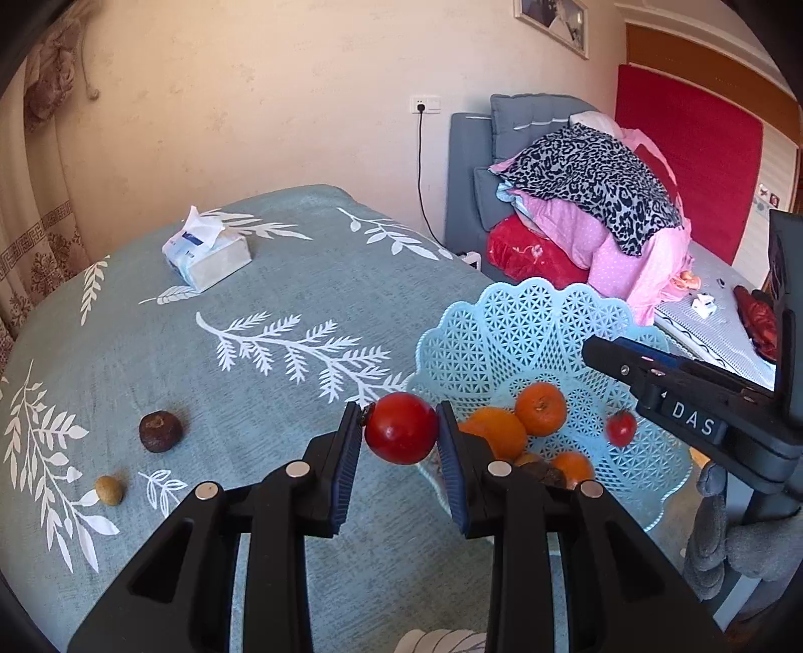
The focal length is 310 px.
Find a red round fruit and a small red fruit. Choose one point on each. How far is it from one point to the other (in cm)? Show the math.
Red round fruit: at (402, 435), depth ≈ 10.6 cm
Small red fruit: at (621, 427), depth ≈ 17.1 cm
Gap in the image plane ≈ 16.2 cm
Depth gap = 17.1 - 10.6 = 6.5 cm
Straight-line distance = √(gap in the image plane² + depth gap²) = √(16.2² + 6.5²) = 17.5 cm
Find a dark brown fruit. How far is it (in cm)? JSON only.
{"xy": [161, 431], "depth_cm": 18.3}
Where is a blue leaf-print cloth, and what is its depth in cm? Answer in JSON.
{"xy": [281, 282], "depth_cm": 35.4}
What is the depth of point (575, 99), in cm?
141.4
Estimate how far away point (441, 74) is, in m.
1.102
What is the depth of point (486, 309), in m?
0.251
